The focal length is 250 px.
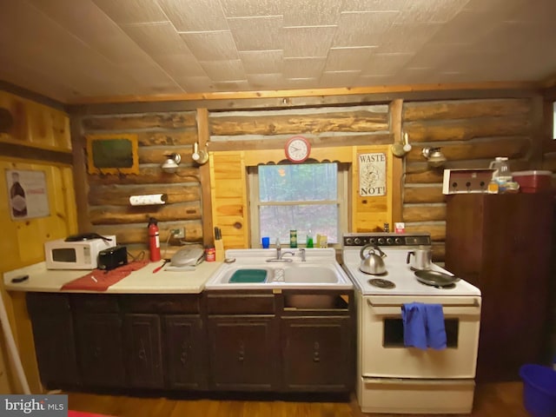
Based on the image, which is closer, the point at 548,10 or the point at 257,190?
the point at 548,10

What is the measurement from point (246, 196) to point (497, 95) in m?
2.51

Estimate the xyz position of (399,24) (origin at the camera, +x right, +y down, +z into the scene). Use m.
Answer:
(0.67, -1.02, 1.37)

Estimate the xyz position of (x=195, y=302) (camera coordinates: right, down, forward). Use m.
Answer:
(-0.61, 0.70, 1.84)

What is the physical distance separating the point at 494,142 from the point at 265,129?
2.16m

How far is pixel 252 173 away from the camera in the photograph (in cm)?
257

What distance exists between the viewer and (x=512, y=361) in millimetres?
2002

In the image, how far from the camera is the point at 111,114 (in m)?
2.42

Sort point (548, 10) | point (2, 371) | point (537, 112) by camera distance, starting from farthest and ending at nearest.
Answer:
point (537, 112)
point (2, 371)
point (548, 10)

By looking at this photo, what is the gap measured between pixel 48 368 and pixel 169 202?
1.60 metres

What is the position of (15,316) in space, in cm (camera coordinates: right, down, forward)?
(-202, 83, 190)

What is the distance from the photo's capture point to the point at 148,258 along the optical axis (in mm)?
2504

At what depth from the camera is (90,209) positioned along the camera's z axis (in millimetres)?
2498

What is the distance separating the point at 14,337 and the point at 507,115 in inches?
180

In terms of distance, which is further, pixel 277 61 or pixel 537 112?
pixel 537 112

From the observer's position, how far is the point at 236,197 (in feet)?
8.06

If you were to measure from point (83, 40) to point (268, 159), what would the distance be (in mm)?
1491

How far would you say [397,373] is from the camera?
1706mm

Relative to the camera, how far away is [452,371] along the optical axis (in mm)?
1691

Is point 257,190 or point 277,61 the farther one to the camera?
point 257,190

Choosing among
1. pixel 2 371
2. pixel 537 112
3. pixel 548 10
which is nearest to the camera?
pixel 548 10

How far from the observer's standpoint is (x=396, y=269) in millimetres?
2068

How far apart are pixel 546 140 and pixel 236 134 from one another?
2.86m
